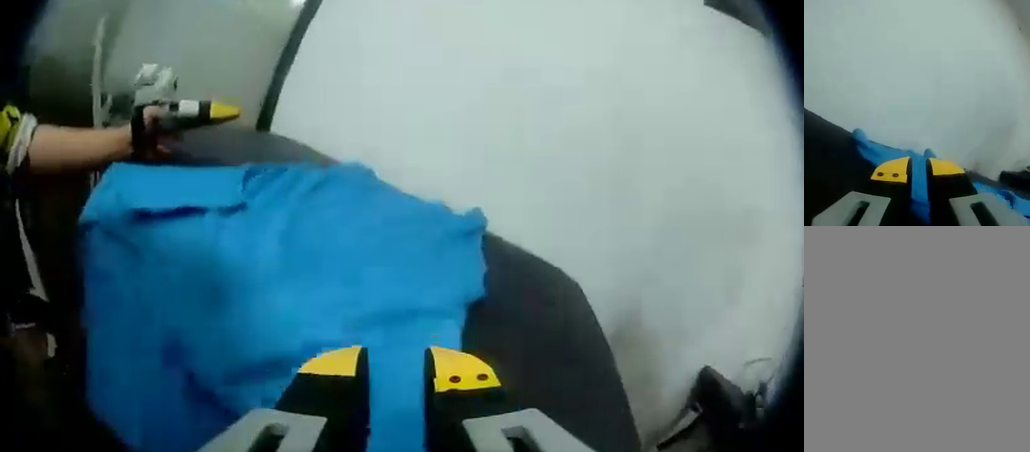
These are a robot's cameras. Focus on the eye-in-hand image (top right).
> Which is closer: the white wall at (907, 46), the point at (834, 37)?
The point at (834, 37) is in front.
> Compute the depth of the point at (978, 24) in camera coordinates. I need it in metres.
Around 0.801 m.
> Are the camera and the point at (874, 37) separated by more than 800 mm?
No
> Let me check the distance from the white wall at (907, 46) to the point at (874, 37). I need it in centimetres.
Straight line: 15.3 cm.
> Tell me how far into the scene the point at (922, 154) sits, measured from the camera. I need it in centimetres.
69.3 cm from the camera.
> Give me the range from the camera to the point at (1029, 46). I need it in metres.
Approximately 1.272 m.
